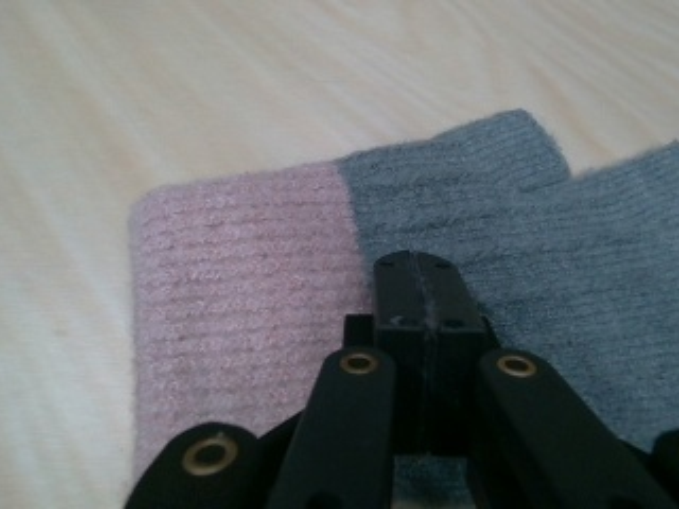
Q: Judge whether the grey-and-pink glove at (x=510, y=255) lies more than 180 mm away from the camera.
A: no
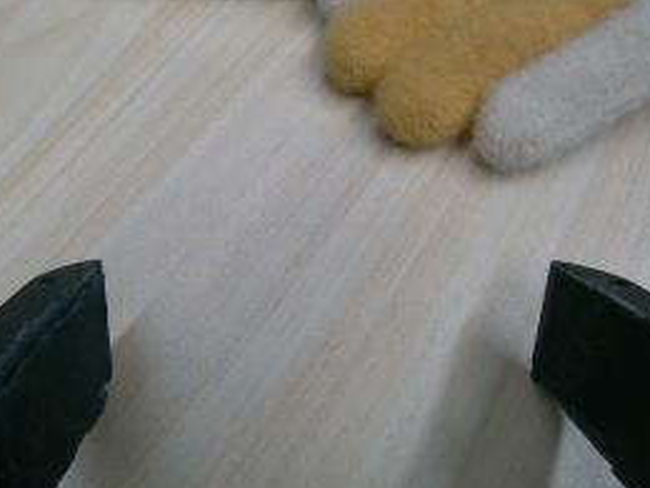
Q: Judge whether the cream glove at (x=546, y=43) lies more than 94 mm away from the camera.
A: yes
